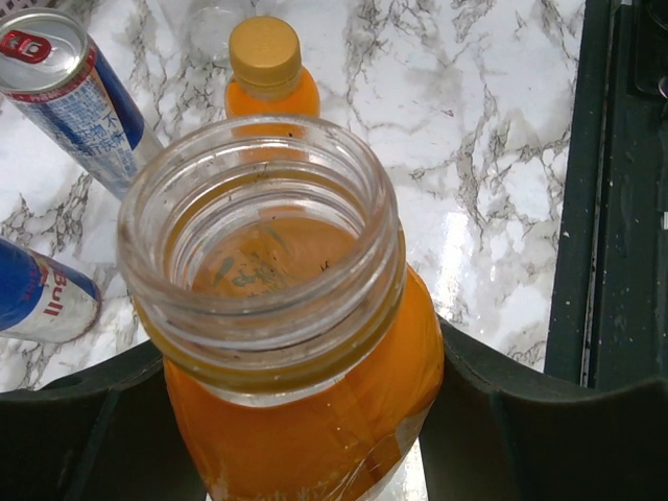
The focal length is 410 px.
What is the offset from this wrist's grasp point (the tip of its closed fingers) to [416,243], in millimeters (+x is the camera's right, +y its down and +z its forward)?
(69, -28, 172)

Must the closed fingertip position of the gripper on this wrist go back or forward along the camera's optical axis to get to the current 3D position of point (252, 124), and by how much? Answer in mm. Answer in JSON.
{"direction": "back", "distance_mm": 53}

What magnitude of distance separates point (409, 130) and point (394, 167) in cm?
3.9

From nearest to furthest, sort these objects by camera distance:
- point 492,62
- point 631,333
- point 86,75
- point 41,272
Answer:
point 86,75
point 41,272
point 631,333
point 492,62

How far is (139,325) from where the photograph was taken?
0.294 metres

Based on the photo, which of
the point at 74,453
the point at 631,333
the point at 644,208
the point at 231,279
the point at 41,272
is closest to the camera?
the point at 74,453

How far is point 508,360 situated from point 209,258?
0.072 meters

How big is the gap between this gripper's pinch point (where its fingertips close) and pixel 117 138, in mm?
181

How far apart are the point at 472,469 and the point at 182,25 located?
1.396 ft

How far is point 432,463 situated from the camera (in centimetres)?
10.5

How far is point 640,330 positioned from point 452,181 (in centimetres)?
18.4

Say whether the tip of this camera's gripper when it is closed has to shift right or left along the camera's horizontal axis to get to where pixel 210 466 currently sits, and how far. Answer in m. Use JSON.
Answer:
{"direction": "left", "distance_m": 0.019}

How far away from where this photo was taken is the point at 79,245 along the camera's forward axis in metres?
0.309

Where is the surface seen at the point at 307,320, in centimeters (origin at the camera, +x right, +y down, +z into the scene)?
(-0.5, 1.0, 6.5)

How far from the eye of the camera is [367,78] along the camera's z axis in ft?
1.198

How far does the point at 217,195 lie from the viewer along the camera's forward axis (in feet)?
0.307

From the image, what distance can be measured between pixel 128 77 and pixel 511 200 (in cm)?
34.6

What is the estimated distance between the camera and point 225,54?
14.41 inches

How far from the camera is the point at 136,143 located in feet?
0.855

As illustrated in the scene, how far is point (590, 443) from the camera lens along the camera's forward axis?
4.5 centimetres

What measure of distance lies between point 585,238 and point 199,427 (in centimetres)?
35.0

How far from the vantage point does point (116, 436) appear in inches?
2.63

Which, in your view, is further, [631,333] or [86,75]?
[631,333]

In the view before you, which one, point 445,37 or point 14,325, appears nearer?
point 14,325

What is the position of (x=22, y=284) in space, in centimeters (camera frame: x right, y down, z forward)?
(-16.7, 1.5, 21.5)

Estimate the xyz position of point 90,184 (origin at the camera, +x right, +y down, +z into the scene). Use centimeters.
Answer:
(-19.7, -5.7, 32.4)

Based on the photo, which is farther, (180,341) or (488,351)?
(488,351)
